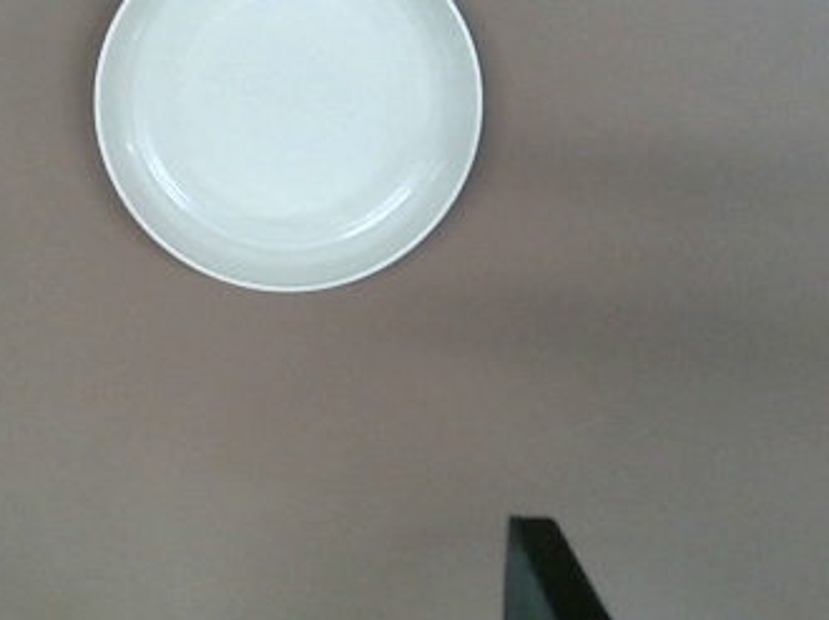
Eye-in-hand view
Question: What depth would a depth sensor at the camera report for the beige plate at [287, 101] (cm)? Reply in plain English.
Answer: I'd say 51.8 centimetres.

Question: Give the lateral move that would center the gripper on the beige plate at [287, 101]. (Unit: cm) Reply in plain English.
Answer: I'd say 1.1 centimetres to the right.

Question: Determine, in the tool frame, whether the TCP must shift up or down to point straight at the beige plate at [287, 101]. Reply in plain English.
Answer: It's up.

